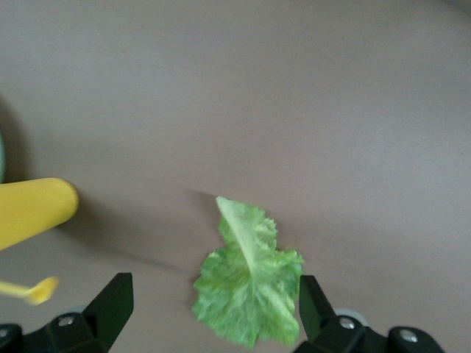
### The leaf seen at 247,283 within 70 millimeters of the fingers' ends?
no

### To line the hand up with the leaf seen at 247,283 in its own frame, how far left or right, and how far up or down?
right by 22 millimeters; down by 59 millimeters

